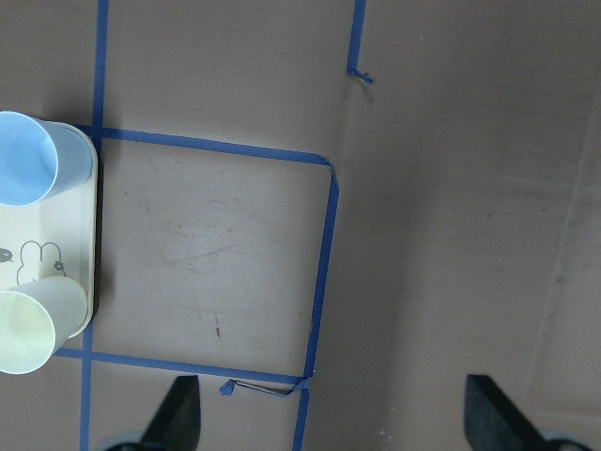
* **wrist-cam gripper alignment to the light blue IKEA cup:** Left 11 inches; up 4 inches.
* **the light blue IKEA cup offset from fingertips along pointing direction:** 11 inches.
